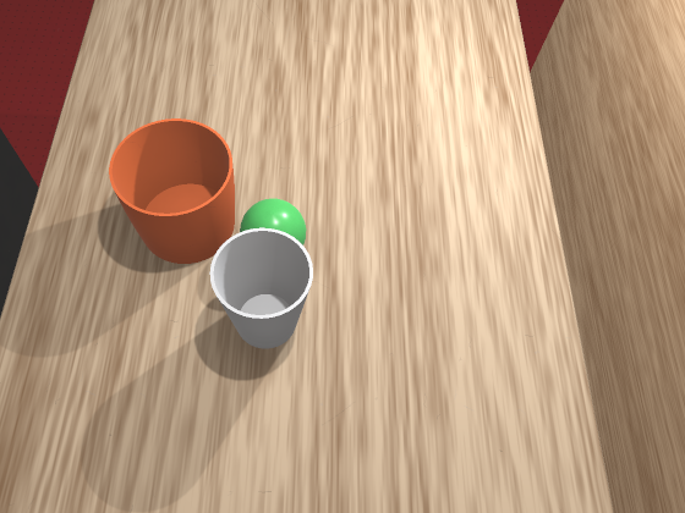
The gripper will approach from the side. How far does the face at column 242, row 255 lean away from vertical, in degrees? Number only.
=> 7
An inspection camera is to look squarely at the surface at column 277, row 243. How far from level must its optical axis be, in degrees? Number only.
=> 8
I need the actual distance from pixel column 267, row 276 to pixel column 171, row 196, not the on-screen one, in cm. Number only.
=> 16.0
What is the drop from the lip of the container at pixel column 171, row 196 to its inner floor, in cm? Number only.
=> 9.2
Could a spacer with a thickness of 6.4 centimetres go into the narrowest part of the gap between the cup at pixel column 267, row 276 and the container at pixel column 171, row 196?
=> nope
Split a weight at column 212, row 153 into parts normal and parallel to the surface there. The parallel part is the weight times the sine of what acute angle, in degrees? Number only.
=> 87
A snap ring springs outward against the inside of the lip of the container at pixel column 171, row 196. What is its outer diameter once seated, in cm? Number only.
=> 10.8
